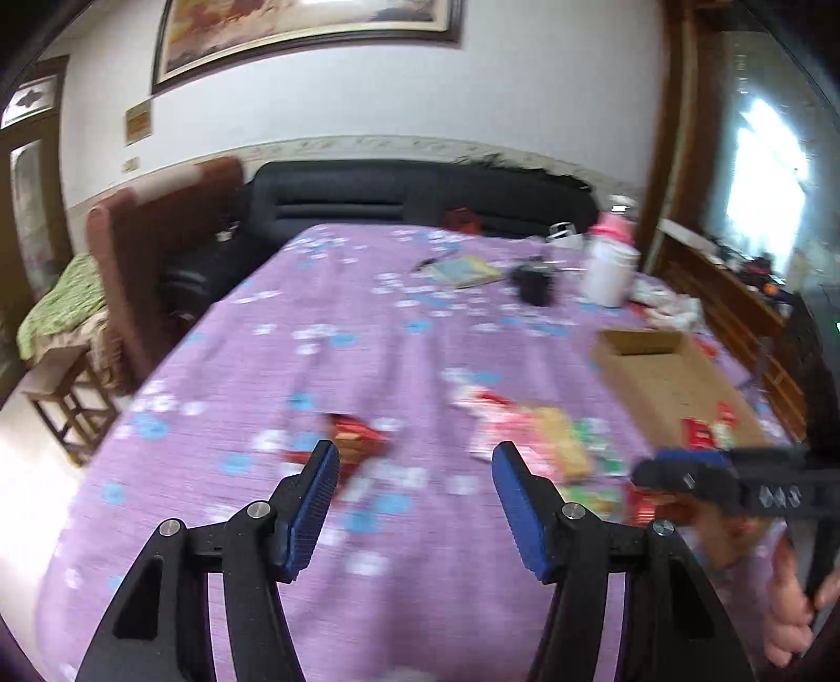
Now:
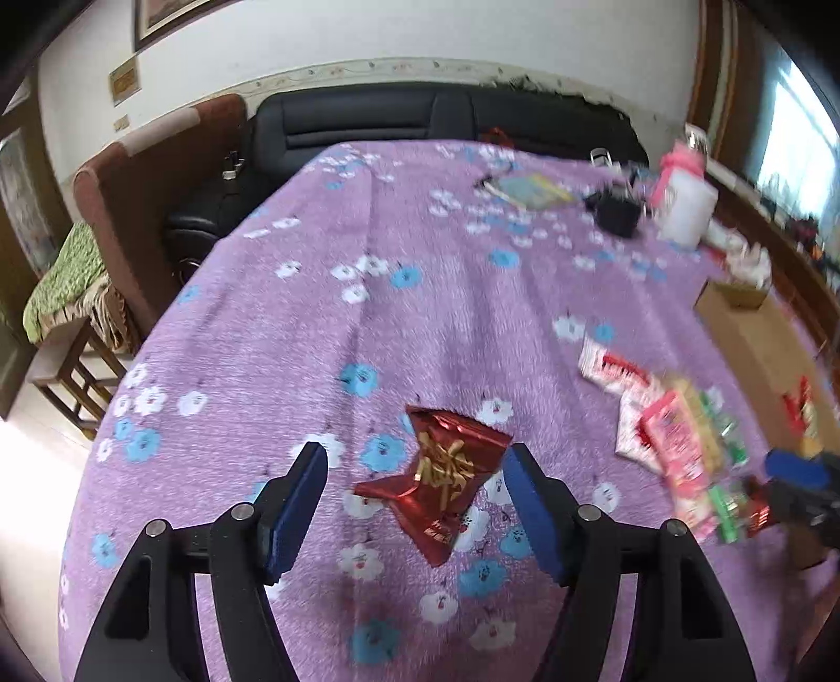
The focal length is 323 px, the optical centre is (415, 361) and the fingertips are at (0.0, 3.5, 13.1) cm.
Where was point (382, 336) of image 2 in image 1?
[322, 377]
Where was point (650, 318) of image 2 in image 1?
[539, 366]
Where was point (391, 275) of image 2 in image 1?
[334, 338]
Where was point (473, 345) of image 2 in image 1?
[381, 385]
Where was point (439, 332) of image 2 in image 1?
[359, 376]
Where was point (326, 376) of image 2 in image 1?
[280, 398]
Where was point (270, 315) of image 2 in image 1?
[249, 358]
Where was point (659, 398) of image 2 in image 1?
[515, 419]
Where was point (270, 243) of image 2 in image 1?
[254, 308]
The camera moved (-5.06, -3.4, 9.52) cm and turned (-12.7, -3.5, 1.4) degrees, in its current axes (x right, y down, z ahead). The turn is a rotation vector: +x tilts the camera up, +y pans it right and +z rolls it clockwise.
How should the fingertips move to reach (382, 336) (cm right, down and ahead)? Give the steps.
In image 1: (322, 377)
Lens distortion: too large to triangulate
Estimated depth ≈ 20.1 cm
Right of the camera = (x - centre x) · depth / focal length = (382 - 415) · 20.1 / 323 = -2.1 cm
Down from the camera = (y - centre y) · depth / focal length = (336 - 361) · 20.1 / 323 = -1.6 cm
Offset = (right, down, depth) - fingertips = (-2.1, -1.6, 20.1) - (0.0, 3.5, 13.1) = (-2.1, -5.1, 7.0) cm
Would closing now pinch that exact spot? no
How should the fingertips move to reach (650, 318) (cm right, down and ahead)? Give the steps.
In image 1: (539, 366)
Lens distortion: too large to triangulate
Estimated depth ≈ 22.3 cm
Right of the camera ≈ 20.3 cm
Down from the camera ≈ -3.8 cm
Offset = (right, down, depth) - fingertips = (20.3, -3.8, 22.3) - (0.0, 3.5, 13.1) = (20.3, -7.3, 9.2) cm
Would closing now pinch that exact spot? no
